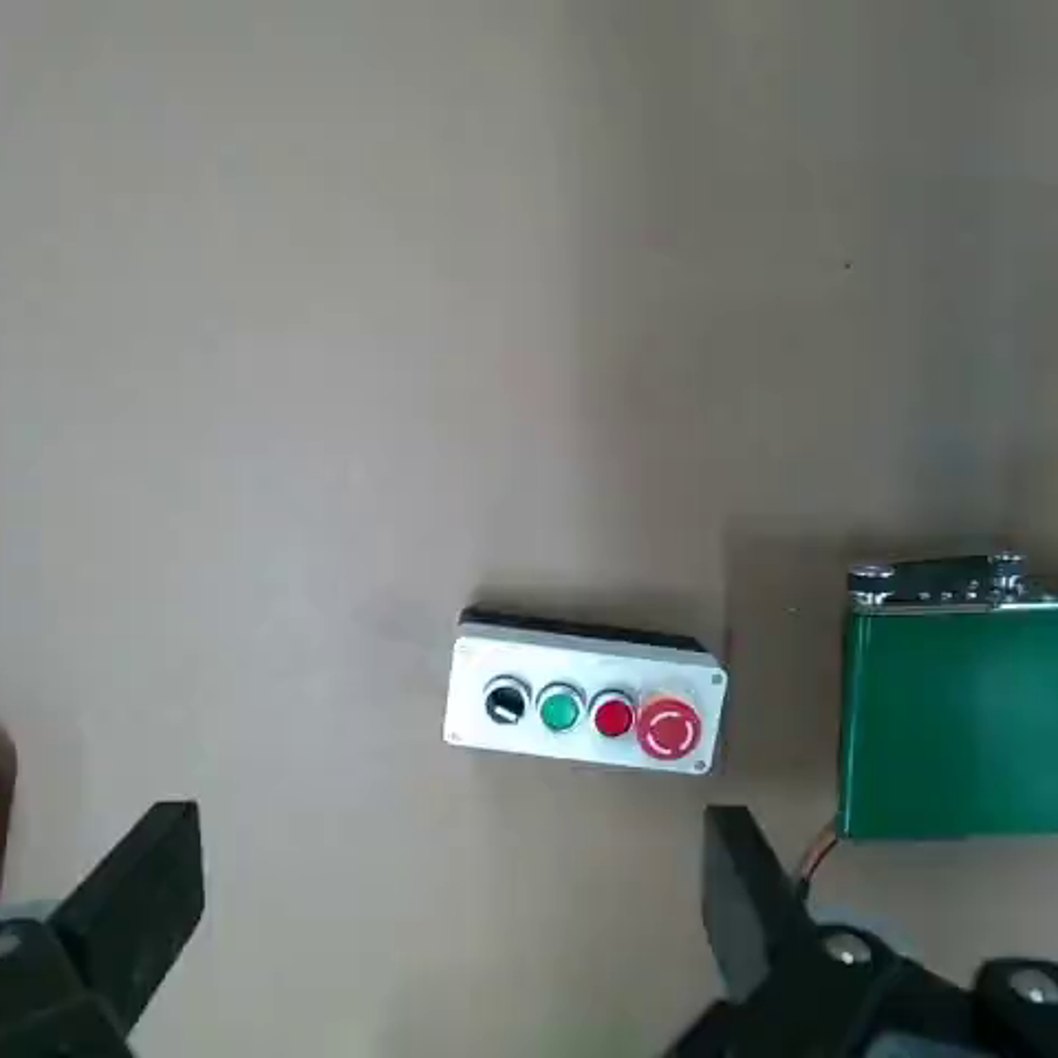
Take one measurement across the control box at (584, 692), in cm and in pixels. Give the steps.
True span ~ 17.0 cm
Edges: (450, 674), (721, 711)
Span in pixels = sqrt((721 - 450)**2 + (711 - 674)**2) = 274 px
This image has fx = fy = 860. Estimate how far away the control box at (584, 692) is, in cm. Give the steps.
Depth = focal length * true span / span in pixels = 860 * 17.0 / 274 = 53.4 cm
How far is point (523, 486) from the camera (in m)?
0.57
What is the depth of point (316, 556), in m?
0.58
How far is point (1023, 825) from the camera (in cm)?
54.8
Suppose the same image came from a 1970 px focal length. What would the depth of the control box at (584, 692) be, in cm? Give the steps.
Depth = focal length * true span / span in pixels = 1970 * 17.0 / 274 = 122.2 cm
